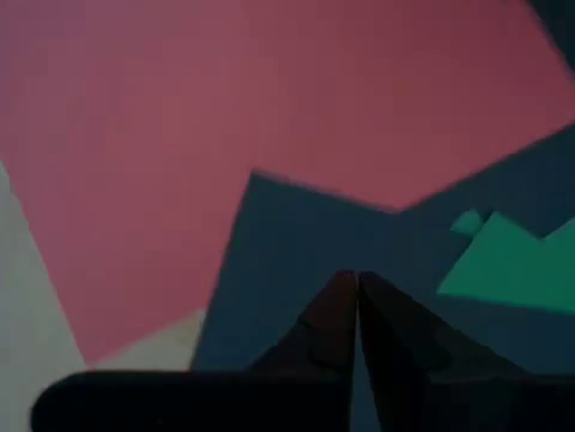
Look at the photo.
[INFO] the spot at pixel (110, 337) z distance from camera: 21.2 cm
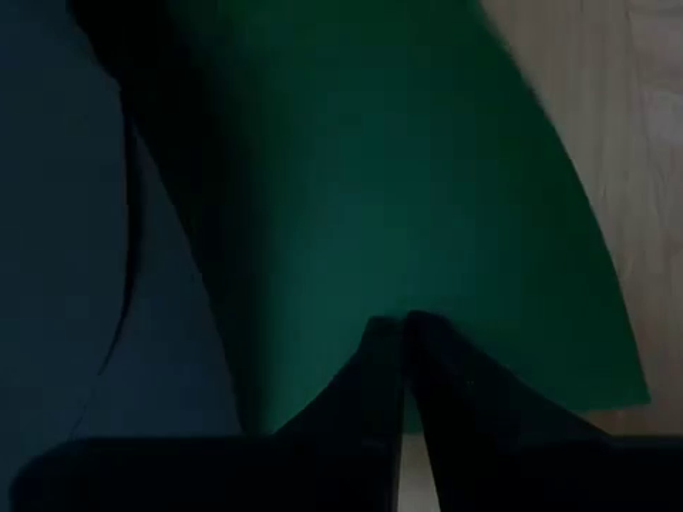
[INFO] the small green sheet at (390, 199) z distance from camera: 11.4 cm
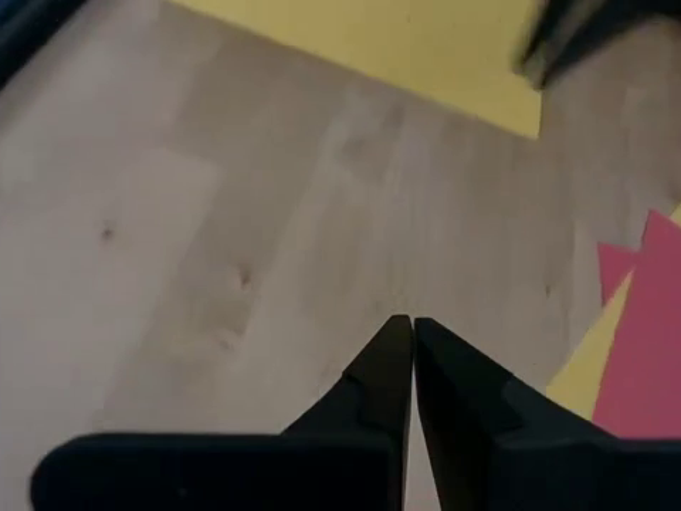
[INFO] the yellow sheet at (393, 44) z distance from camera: 33.8 cm
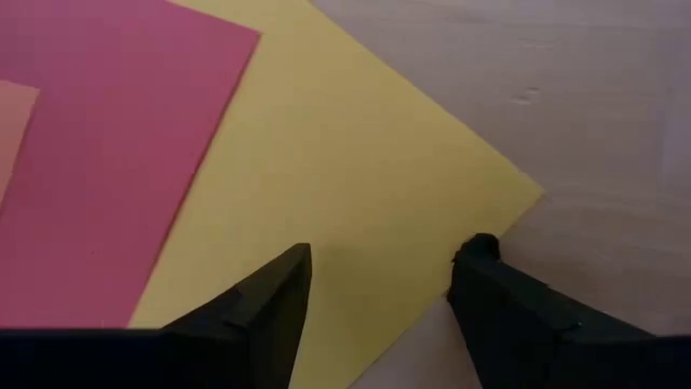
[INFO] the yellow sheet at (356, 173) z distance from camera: 11.3 cm
